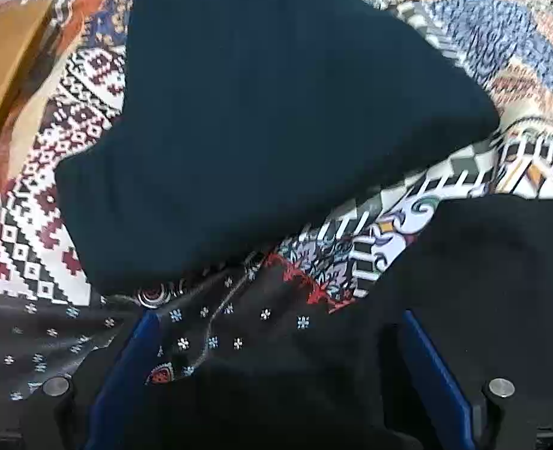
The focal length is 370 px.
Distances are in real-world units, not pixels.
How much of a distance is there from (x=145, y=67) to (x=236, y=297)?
18.2cm

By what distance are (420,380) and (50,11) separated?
23.25 inches

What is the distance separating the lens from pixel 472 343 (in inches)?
4.24

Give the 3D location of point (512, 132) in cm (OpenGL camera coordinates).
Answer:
(12.2, 4.7, -15.8)

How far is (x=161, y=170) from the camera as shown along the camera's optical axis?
0.21m

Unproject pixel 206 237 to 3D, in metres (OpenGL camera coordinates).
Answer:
(-0.037, -0.007, -0.193)

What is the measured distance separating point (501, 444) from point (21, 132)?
0.33m

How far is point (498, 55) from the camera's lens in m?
0.19

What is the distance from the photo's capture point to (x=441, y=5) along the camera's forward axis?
243 millimetres

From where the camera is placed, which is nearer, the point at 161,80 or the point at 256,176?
the point at 256,176

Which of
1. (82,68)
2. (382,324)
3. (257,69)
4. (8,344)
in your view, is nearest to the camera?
(382,324)

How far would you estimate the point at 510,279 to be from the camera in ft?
0.37

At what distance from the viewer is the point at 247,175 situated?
0.20m

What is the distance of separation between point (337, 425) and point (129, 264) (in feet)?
0.45

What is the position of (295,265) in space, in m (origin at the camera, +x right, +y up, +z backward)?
(0.010, -0.022, -0.198)

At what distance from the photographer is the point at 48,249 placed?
191 mm

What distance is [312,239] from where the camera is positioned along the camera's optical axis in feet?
0.65

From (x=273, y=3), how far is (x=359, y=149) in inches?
7.09

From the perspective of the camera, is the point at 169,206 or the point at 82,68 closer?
the point at 169,206

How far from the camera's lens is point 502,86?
0.18 meters

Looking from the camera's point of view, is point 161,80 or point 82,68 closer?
point 161,80

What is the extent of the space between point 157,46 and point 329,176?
0.18m

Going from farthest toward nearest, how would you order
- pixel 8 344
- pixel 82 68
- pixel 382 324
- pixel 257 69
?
pixel 82 68, pixel 257 69, pixel 8 344, pixel 382 324
